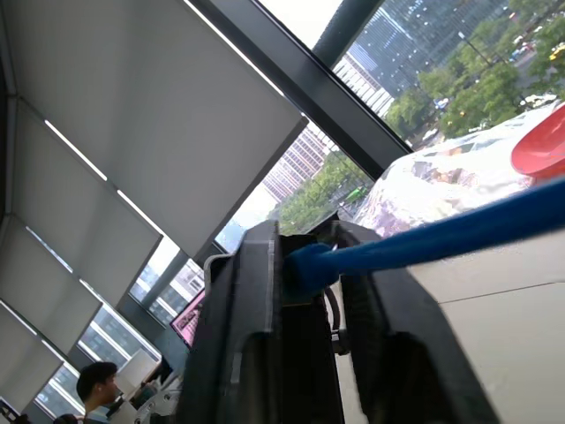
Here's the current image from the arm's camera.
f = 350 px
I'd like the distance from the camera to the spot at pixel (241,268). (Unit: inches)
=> 3 inches.
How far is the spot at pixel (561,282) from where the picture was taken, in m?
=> 0.31 metres.
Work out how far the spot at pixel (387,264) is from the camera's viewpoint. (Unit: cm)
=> 6 centimetres.
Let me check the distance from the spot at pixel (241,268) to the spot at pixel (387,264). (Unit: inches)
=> 1 inch.
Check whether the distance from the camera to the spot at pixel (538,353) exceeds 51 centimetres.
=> No.
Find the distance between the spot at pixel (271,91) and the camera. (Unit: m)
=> 1.36 metres.
